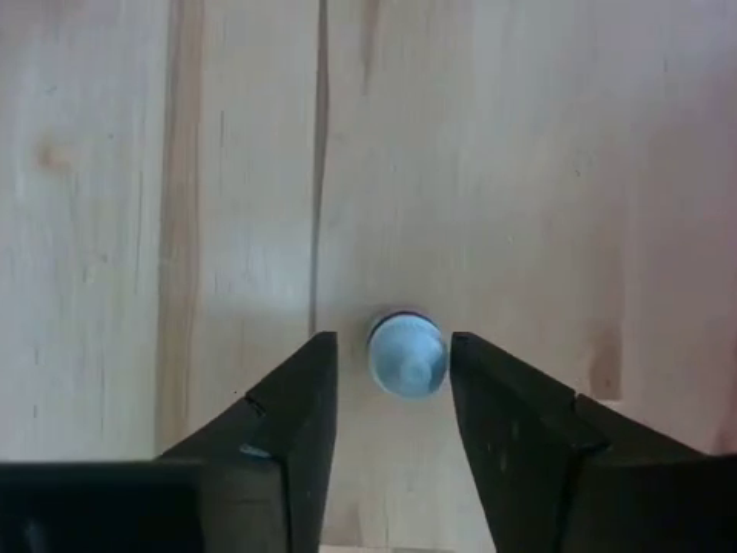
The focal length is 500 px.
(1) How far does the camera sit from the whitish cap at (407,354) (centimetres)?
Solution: approximately 11.4cm
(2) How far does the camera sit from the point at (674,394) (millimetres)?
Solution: approximately 140mm
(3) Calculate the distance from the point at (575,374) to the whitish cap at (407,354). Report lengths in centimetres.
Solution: approximately 5.6cm
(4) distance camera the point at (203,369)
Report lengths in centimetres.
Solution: approximately 14.1cm
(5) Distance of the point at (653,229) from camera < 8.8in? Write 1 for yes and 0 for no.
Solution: 1
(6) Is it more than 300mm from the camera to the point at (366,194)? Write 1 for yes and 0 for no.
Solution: 0
